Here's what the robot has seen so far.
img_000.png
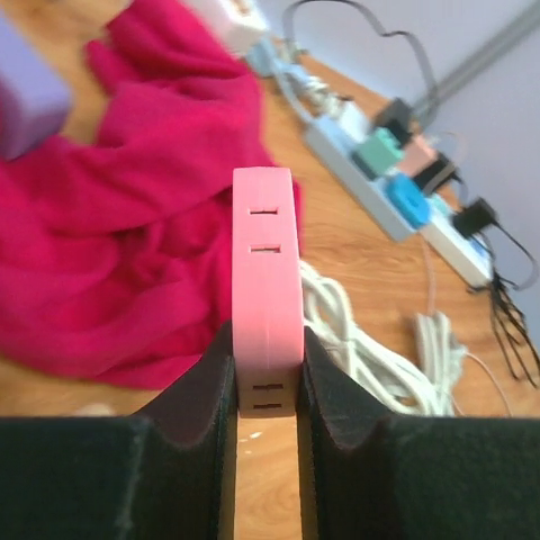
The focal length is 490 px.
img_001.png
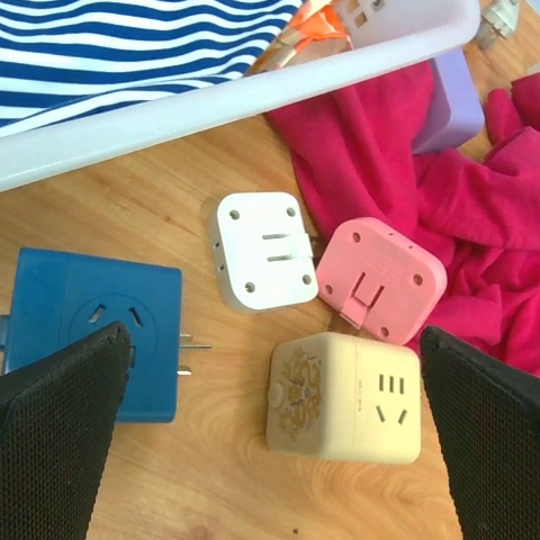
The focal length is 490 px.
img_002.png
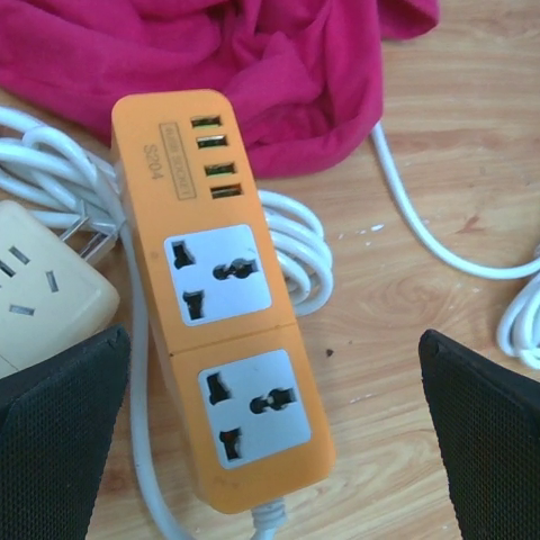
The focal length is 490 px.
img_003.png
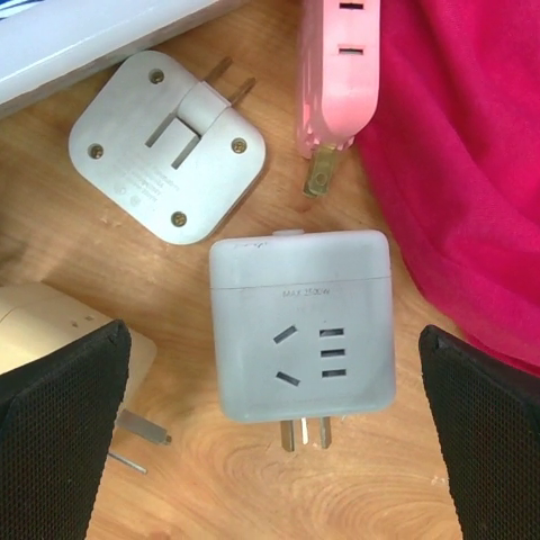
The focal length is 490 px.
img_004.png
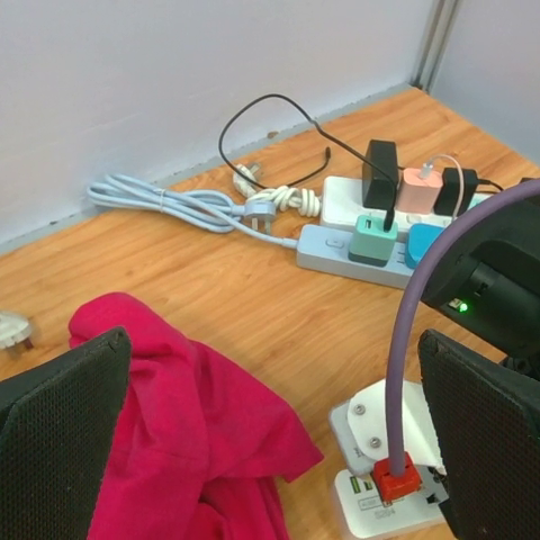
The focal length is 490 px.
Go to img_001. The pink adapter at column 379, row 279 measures 6.5cm across.
